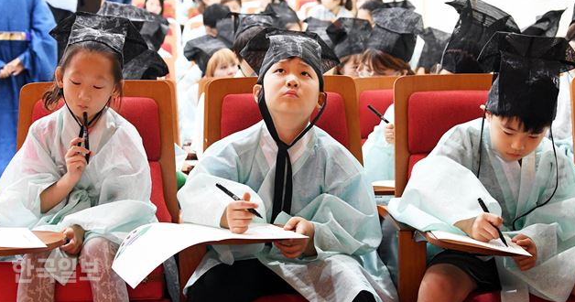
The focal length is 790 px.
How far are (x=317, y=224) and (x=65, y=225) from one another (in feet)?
2.25

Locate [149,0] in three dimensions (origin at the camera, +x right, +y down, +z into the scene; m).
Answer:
(-1.12, -1.22, 6.39)

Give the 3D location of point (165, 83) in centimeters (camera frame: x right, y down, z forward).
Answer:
(-41, -22, 262)

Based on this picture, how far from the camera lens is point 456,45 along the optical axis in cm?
313

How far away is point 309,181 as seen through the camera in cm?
233

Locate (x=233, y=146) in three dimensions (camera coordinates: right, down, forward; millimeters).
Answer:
(-159, -12, 2346)

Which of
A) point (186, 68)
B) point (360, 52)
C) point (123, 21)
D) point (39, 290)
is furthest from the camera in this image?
point (186, 68)

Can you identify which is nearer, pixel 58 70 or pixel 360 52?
pixel 58 70

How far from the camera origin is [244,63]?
3790mm

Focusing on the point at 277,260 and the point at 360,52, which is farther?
the point at 360,52

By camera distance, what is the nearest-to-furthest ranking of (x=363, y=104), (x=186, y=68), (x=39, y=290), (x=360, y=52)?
(x=39, y=290) → (x=363, y=104) → (x=360, y=52) → (x=186, y=68)

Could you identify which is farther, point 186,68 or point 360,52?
point 186,68

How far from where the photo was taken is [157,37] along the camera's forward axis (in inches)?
193

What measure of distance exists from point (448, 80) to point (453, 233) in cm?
82

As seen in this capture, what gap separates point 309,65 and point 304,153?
0.85 ft

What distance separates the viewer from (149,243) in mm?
1920

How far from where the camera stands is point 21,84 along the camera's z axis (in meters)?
5.19

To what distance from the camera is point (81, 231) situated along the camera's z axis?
7.00ft

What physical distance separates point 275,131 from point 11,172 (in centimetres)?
78

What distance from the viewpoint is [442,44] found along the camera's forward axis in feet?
18.9

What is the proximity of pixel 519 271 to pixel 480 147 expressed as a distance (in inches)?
15.9

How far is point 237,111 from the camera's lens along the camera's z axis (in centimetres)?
255

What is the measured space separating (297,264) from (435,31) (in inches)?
158
